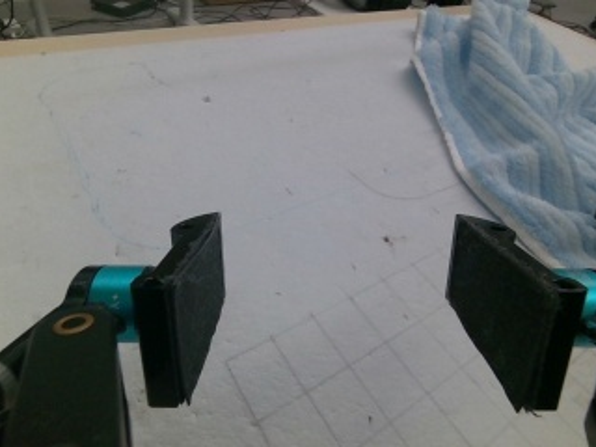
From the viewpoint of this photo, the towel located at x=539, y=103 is 276 mm away.
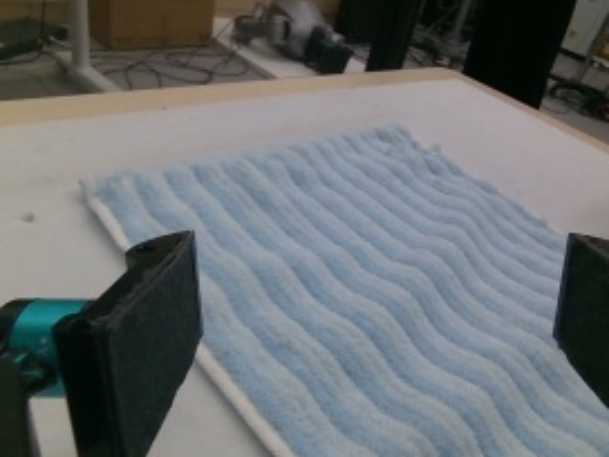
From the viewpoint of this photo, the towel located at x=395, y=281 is 252 mm away.
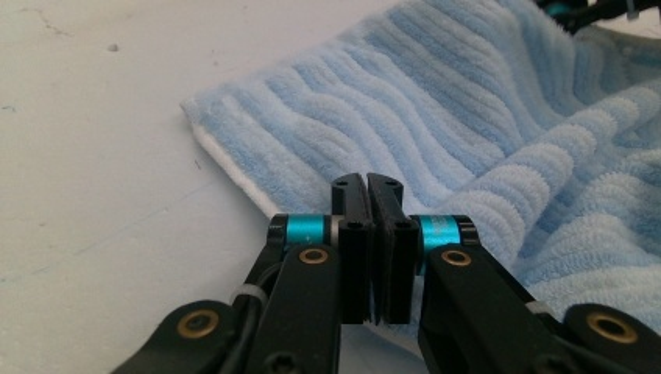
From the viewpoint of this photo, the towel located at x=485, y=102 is 174 mm away.
